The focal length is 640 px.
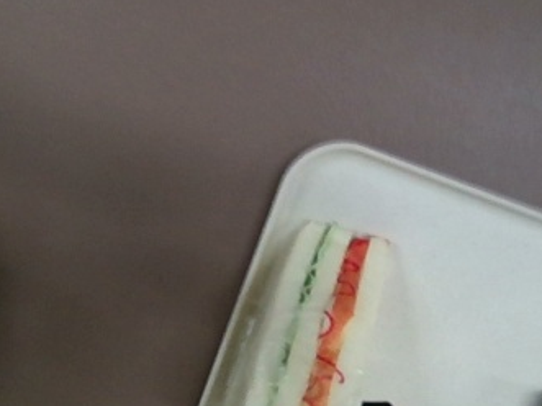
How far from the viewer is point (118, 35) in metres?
0.36

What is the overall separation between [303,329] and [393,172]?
100 mm

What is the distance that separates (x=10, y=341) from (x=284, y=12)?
259mm

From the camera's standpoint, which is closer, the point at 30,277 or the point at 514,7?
the point at 514,7

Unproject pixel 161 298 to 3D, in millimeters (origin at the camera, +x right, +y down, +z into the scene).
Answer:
(-66, 57, 379)

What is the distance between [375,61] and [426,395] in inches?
7.59

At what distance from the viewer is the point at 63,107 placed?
1.215ft

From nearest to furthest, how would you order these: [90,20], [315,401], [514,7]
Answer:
[315,401], [514,7], [90,20]

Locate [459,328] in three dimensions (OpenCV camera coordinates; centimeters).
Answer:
(10.6, 7.1, 36.2)

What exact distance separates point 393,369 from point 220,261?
0.12 metres

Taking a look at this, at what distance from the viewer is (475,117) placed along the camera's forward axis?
349 mm

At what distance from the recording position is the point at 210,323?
0.38 metres

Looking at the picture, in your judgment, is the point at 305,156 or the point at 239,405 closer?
the point at 239,405

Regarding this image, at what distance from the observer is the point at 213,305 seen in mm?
377

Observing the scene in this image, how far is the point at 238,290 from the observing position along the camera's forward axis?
1.228ft

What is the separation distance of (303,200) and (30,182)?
164 mm

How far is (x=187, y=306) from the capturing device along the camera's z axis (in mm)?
378

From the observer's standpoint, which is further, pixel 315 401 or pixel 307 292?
pixel 307 292

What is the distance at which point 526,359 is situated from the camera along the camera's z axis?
1.181 ft

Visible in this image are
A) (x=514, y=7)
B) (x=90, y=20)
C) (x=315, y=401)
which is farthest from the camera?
(x=90, y=20)

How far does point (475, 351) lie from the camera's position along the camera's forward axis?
14.27 inches

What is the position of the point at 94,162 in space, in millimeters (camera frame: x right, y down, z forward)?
(-105, -24, 373)

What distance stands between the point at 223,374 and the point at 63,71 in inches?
7.95
